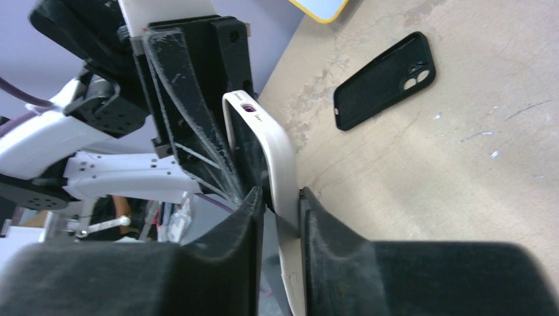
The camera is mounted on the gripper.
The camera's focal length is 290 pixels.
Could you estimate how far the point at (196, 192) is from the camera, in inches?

approx. 18.6 in

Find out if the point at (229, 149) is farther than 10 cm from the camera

yes

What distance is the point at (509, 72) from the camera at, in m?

approx. 0.258 m

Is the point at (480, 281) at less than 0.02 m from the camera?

no

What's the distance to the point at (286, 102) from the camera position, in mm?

approx. 580 mm

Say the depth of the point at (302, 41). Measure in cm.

approx. 57.7 cm

